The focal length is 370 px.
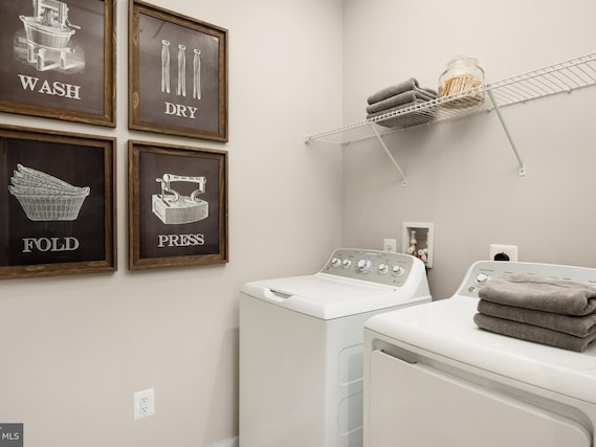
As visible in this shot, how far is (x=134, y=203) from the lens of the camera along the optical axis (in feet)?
4.70

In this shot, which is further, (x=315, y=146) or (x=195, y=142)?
(x=315, y=146)

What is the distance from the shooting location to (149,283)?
150 cm

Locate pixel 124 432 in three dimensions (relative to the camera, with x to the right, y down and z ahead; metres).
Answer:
(-0.69, 0.83, 1.44)

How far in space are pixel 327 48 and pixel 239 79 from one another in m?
0.63

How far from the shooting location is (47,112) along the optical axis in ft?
4.13

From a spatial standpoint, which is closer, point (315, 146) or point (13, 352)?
point (13, 352)

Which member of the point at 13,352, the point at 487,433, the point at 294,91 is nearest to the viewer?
the point at 487,433

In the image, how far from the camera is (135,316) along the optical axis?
4.81ft

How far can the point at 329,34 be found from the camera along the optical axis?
82.5 inches

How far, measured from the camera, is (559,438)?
690 mm

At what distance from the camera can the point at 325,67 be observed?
6.82 feet

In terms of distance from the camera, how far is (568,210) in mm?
1291

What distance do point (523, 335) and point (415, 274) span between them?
0.65 m

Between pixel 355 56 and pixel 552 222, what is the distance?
1310 millimetres

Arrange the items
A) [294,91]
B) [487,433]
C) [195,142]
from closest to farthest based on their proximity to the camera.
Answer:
[487,433] → [195,142] → [294,91]

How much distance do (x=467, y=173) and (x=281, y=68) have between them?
3.39 feet

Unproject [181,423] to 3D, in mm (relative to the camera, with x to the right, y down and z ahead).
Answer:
(-503, 864, 1589)

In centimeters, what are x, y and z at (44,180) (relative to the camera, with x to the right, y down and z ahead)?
(-88, -15, 126)

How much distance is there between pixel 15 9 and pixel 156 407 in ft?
5.08

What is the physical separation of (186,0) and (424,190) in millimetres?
1332

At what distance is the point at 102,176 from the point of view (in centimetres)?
137

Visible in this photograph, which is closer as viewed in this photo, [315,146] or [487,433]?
[487,433]
